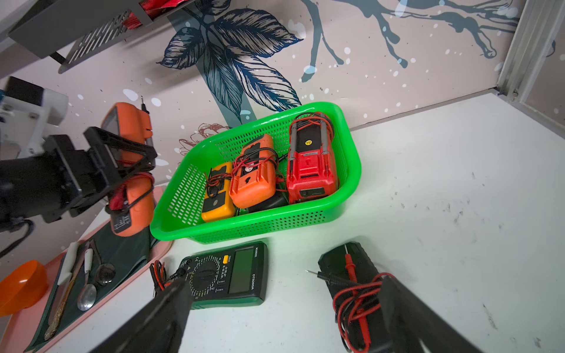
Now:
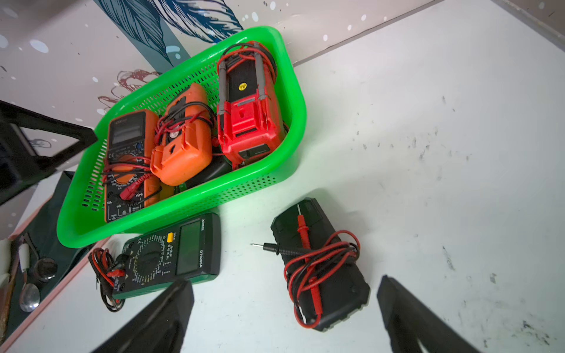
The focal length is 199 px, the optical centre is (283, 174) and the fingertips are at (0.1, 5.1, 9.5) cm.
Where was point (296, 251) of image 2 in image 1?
[346, 283]
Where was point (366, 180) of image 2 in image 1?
[405, 234]
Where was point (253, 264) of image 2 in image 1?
[297, 296]
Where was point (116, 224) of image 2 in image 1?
[192, 229]
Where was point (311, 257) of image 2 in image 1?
[359, 290]
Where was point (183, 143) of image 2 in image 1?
[259, 176]
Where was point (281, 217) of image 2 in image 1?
[329, 254]
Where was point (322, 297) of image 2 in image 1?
[370, 328]
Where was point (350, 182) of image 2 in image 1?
[390, 234]
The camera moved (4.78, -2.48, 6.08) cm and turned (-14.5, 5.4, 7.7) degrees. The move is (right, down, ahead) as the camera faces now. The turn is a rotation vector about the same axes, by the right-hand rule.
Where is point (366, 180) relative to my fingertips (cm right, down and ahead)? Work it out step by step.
Match in image 1: (405, 234)
Lens distortion: small, but non-square pixels can throw off triangulation
Estimated depth ~ 25.7 cm
Right of the camera = (x - centre x) * depth / focal length = (366 - 283) * 25.7 / 199 = 10.7 cm
Down from the camera = (y - centre y) * depth / focal length = (180 - 174) * 25.7 / 199 = 0.8 cm
From the fingertips = (right, down, depth) - fingertips = (10.7, 0.8, 25.7) - (0.1, 5.1, 9.5) = (10.6, -4.3, 16.2) cm
Between the fingers? no
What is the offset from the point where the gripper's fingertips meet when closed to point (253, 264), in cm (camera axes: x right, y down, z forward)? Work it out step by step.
Match in image 1: (297, 296)
Lens distortion: small
Without the rotation = (297, 296) rotated by (14.5, -5.4, -7.7) degrees = (289, 233)
Parallax in x = 289 - 253 = 36 px
Pixels from centre = 289 - 283 = 6 px
Depth = (focal length * move right - pixels from centre * move ahead) / parallax = (199 * 4.78 - 6 * 6.08) / 36 = (951.22 - 36.48) / 36 = 914.74 / 36 = 25.4 cm
Right of the camera ~ -3.8 cm
Down from the camera ~ 10.7 cm
From the fingertips = (right, down, depth) - fingertips = (-3.8, 10.7, 25.4) - (0.1, 5.1, 9.5) = (-3.9, 5.6, 15.9) cm
Between the fingers? no
